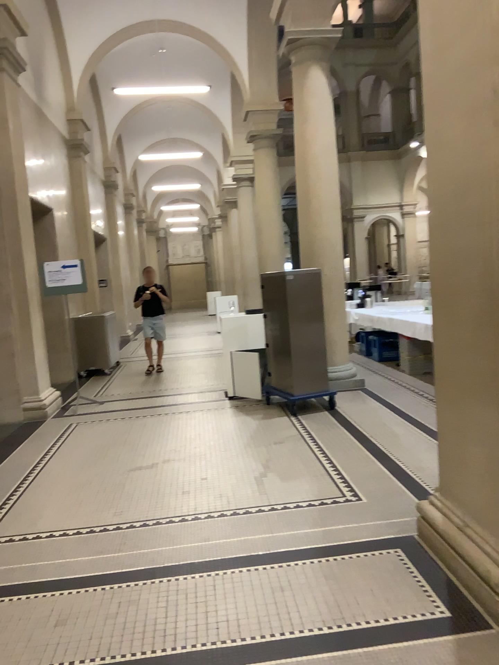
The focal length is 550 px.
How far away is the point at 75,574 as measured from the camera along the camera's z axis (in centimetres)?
283

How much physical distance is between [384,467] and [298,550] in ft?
4.34

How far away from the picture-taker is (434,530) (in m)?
2.73

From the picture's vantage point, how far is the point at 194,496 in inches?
146

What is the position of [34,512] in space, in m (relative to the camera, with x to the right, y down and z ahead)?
(-1.44, 1.20, 3.68)

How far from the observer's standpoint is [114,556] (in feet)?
9.80

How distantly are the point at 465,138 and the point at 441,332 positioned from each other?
88cm

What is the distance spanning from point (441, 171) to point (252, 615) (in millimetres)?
2133

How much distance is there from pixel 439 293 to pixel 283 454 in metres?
2.24

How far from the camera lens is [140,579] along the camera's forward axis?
2730 mm

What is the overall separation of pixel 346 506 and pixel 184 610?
4.24ft

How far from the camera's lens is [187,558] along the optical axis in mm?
2898

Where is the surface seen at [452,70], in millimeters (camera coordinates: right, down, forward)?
(872, -1126, 2396)

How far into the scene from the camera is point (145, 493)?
12.6ft

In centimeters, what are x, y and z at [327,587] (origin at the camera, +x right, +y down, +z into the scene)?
(35, 117, 254)

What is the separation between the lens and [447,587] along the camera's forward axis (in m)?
2.47

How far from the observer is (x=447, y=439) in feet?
8.81
